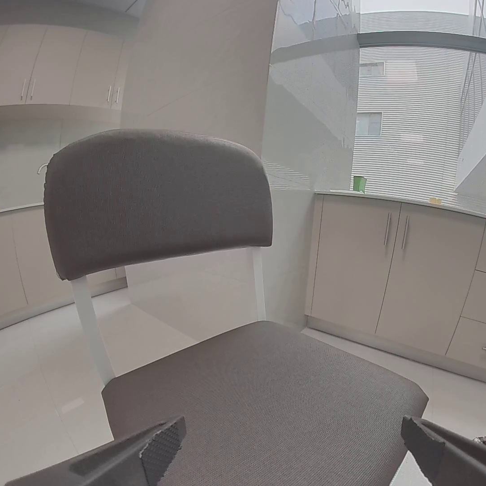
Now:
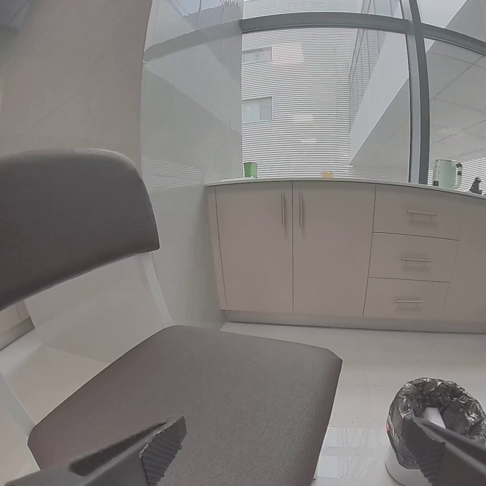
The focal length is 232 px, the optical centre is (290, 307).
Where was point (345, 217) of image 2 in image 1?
[449, 248]
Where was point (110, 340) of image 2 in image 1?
[195, 317]
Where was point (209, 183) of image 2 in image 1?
[318, 191]
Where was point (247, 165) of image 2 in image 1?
[356, 179]
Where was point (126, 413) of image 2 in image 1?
[210, 393]
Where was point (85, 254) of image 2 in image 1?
[205, 237]
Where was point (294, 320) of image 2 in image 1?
[373, 343]
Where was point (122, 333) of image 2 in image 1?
[208, 314]
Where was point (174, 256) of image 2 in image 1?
[273, 255]
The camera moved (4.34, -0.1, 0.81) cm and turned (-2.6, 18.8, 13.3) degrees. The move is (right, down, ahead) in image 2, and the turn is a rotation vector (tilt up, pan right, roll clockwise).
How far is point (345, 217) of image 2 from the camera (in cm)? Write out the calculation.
In image 1: (449, 248)
Lens distortion: too large to triangulate
Depth ≈ 101.0 cm
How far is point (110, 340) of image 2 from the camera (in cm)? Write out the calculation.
In image 1: (195, 317)
Lens distortion: too large to triangulate
Depth ≈ 90.4 cm
